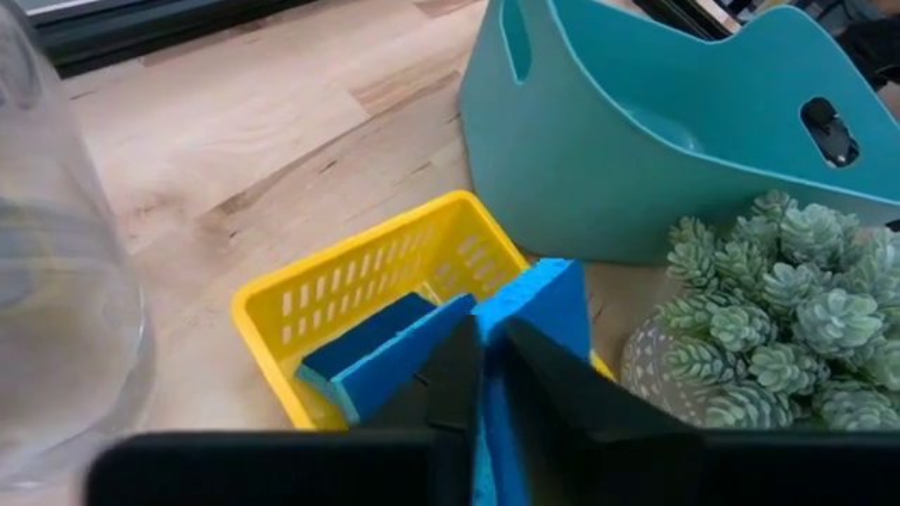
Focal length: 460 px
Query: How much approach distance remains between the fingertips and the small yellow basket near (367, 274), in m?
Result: roughly 0.082 m
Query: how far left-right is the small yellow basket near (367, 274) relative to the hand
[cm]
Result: 4.6 cm left
